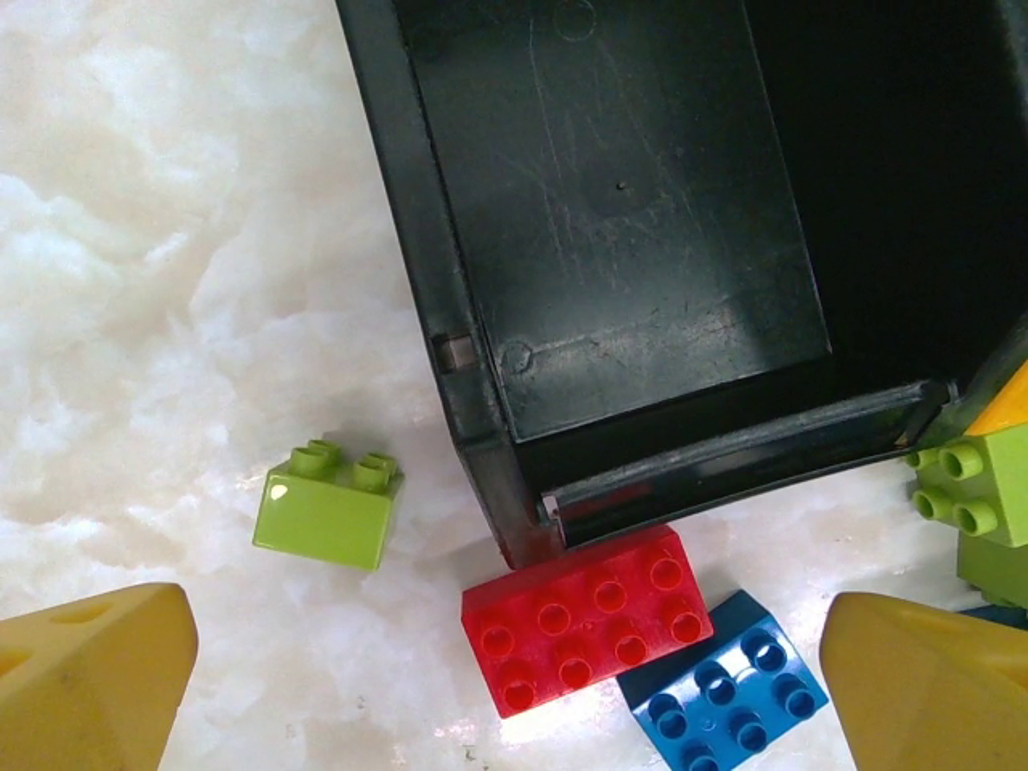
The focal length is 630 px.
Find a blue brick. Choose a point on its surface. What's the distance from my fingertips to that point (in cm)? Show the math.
Where the fingertips would meet: at (508, 621), depth ≈ 9.4 cm
Blue brick: at (712, 702), depth ≈ 17.1 cm
Ahead = object depth − fingertip depth = 17.1 − 9.4 = 7.7 cm
Right of the fingertips ≈ 5.6 cm
Down from the fingertips ≈ 5.1 cm
Straight-line distance = √(ahead² + right² + down²) = √(7.7² + 5.6² + 5.1²) = 10.8 cm
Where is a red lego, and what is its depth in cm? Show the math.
Location: (554, 627)
Edge pixels: (475, 658), (691, 575)
Apparent size = √((691 − 475)² + (658 − 575)²) = 231 px
Real size ≈ 6.3 cm
Distance = focal length × real size ÷ apparent size = 630 × 6.3 ÷ 231 = 17.2 cm
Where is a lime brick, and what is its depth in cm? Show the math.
Location: (326, 505)
Edge pixels: (266, 486), (389, 517)
Apparent size = √((389 − 266)² + (517 − 486)²) = 127 px
Real size ≈ 3.1 cm
Distance = focal length × real size ÷ apparent size = 630 × 3.1 ÷ 127 = 15.4 cm
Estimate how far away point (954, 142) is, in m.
0.124
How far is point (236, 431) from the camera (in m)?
0.184
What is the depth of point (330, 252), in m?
0.183
